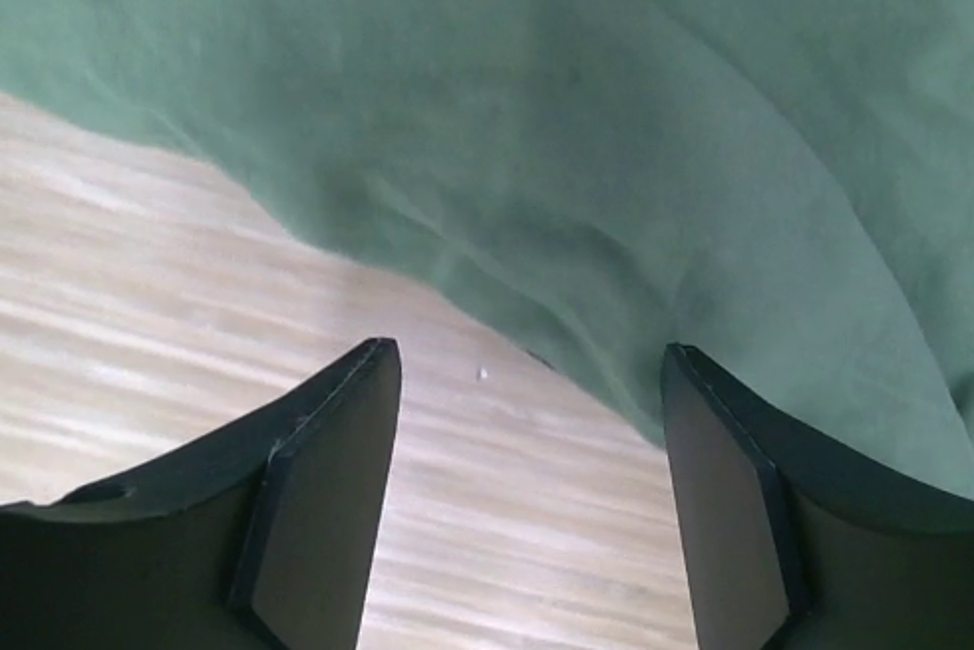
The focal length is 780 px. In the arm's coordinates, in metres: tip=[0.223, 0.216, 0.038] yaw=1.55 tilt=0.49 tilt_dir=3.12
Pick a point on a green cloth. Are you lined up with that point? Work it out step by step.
Green cloth: pixel (772, 80)
Going straight down, the gripper lands at: (526, 328)
Offset right in the picture ≈ 0.045 m
Offset up in the picture ≈ 0.051 m
Picture right, in the arm's axes = (cos(yaw), sin(yaw)) = (cos(1.55), sin(1.55)) = (0.021, 1.000)
Picture up, in the arm's axes = (-sin(yaw), cos(yaw)) = (-1.000, 0.021)
Move = offset right · picture right + offset up · picture up = 0.045 · (0.021, 1.000) + 0.051 · (-1.000, 0.021) = (-0.050, 0.046) m
New position = tip + move = (0.223, 0.216) + (-0.050, 0.046) = (0.173, 0.262) m
Length of the move = √((-0.050)² + 0.046²) = 0.068 m
Lined up (within 0.02 m)? 0.068 ≥ 0.02, so no
